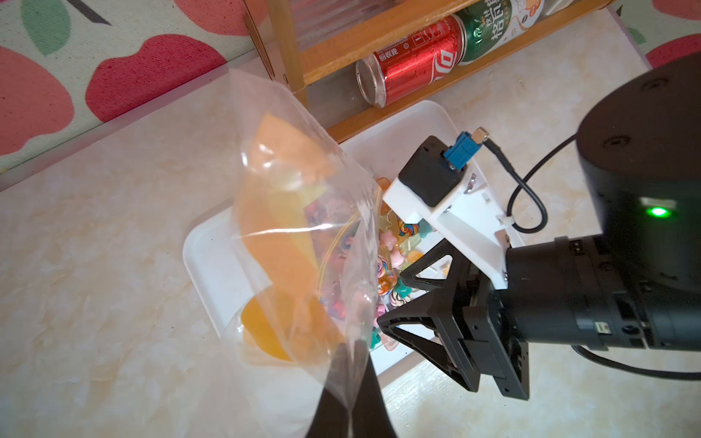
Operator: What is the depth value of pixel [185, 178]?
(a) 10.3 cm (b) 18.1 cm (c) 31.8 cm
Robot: c
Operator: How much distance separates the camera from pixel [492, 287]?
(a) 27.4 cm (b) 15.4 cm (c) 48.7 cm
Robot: b
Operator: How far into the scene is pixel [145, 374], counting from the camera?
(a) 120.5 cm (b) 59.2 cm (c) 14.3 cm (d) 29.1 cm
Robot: d
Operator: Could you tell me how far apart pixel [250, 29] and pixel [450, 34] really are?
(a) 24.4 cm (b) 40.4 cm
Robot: a
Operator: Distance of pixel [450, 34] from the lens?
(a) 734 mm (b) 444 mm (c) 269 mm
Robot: c
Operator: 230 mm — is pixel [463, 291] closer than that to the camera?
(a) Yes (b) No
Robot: a
